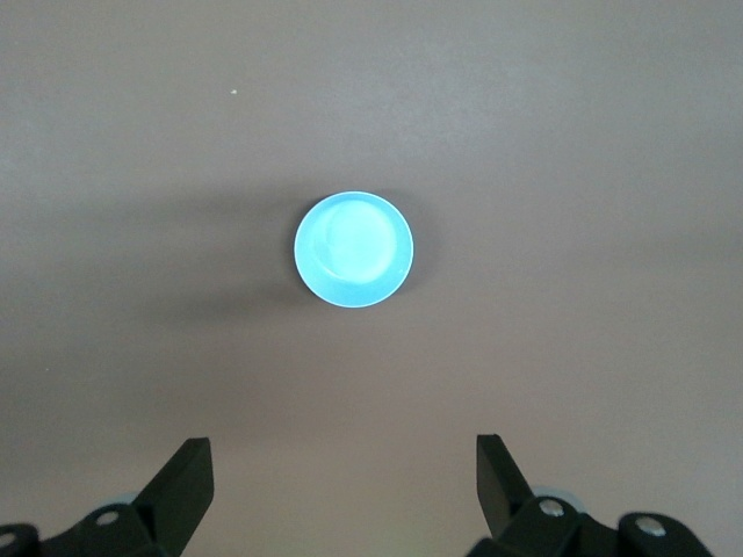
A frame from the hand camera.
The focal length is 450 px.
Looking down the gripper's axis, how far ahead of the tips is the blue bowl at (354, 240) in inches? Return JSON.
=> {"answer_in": 13.3}
